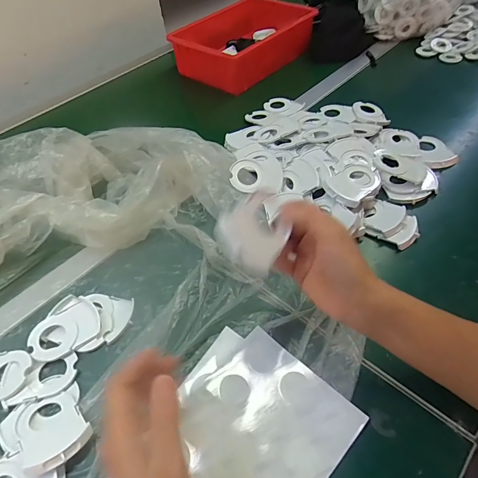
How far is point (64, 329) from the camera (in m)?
0.41
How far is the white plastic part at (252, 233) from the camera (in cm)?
31.4
